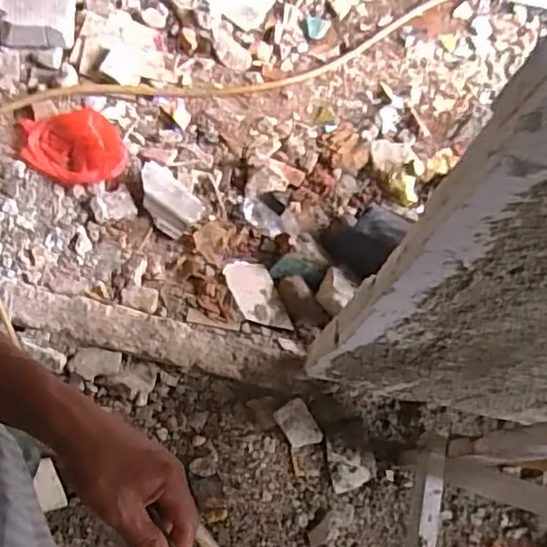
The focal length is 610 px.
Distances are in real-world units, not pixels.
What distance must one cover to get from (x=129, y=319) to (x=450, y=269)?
0.767 meters

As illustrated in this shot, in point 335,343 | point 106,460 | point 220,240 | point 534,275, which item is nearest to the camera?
point 106,460

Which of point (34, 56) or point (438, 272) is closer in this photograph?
point (438, 272)

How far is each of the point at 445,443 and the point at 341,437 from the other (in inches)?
10.51

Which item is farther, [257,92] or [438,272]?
[257,92]

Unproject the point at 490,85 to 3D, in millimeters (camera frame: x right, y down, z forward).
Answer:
(600, -509, 1933)

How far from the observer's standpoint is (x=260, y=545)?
124.8cm

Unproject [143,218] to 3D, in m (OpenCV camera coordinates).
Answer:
(-0.342, -0.132, 1.580)

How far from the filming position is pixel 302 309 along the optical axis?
1520mm

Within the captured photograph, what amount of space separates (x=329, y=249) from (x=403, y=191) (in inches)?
10.85

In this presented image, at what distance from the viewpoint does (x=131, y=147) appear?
1.696 metres

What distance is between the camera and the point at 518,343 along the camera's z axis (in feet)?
3.544

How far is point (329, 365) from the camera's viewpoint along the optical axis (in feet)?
4.372

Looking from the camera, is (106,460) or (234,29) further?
(234,29)

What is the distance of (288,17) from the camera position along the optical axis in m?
1.997

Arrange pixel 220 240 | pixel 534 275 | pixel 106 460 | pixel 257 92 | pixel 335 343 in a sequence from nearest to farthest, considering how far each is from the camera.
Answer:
pixel 106 460
pixel 534 275
pixel 335 343
pixel 220 240
pixel 257 92

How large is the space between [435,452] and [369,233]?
591 mm

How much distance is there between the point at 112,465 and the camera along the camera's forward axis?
1.232ft

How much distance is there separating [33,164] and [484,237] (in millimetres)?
1193

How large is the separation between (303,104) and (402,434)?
97.6 cm

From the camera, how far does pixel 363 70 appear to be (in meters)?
1.934

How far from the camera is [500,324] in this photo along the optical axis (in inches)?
40.79

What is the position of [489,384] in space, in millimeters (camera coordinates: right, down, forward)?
(423, 230, 1248)
